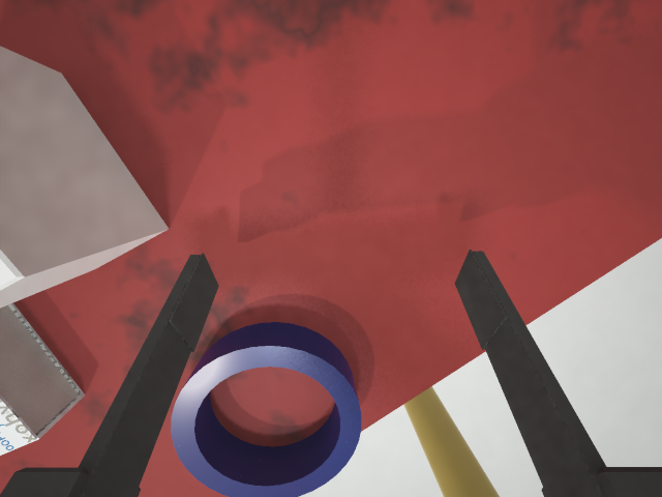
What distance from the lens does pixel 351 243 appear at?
0.501ft

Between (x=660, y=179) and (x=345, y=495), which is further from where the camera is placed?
(x=345, y=495)

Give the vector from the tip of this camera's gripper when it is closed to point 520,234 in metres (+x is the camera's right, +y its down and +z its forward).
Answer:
(0.107, -0.017, 0.038)

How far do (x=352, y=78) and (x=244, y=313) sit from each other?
134 mm

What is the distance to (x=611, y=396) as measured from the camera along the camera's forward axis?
139.6cm

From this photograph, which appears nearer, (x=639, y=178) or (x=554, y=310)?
(x=639, y=178)

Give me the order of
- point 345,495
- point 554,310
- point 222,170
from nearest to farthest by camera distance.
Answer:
1. point 222,170
2. point 554,310
3. point 345,495

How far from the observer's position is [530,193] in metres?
0.155

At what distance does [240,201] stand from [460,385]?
149.1 cm

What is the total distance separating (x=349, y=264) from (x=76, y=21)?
0.164m

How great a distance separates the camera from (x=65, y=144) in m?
0.105

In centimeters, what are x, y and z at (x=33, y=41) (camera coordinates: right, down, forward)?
(-12.9, -8.9, 12.1)

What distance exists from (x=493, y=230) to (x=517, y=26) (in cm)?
10.0

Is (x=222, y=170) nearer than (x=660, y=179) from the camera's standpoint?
Yes

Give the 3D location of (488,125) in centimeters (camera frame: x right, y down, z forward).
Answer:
(8.2, -6.3, 14.4)

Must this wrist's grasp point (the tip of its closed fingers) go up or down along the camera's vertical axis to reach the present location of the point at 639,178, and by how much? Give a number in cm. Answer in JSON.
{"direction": "up", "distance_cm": 4.8}

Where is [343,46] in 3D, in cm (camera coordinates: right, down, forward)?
(0.6, -9.5, 13.1)

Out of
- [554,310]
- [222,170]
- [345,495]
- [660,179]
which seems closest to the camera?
[222,170]

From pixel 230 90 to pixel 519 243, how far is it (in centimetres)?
17.4

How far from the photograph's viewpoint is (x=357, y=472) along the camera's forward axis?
4.509 feet

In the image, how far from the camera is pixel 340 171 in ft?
0.471

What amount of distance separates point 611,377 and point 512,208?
6.160 feet

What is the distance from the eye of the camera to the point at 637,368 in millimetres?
1368

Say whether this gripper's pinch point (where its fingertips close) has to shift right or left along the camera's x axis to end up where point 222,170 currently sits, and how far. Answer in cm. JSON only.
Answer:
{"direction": "left", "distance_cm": 5.6}

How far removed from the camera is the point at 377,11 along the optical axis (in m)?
0.129

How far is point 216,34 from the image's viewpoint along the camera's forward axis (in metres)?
0.126

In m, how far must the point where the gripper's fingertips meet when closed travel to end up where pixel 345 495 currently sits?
1.777
